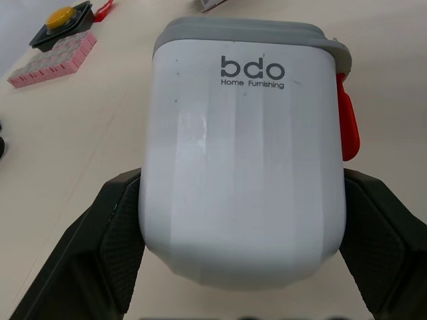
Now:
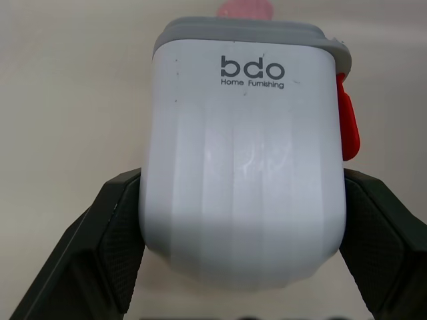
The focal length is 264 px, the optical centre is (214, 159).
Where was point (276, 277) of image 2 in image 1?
moved
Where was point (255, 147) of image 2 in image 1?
moved
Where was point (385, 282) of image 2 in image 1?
on the gripper
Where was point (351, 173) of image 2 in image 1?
on the gripper
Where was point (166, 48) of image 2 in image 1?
moved
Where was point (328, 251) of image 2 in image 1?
on the gripper
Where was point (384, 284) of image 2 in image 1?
on the gripper
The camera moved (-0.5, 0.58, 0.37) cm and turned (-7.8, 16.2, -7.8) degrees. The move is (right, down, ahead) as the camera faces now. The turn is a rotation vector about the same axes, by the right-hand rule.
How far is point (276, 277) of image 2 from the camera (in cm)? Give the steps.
Same point in image 1: it moved, so can't triangulate
Depth: about 6.8 cm
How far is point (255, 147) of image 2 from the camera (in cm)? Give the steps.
Same point in image 1: it moved, so can't triangulate
Depth: about 7.2 cm
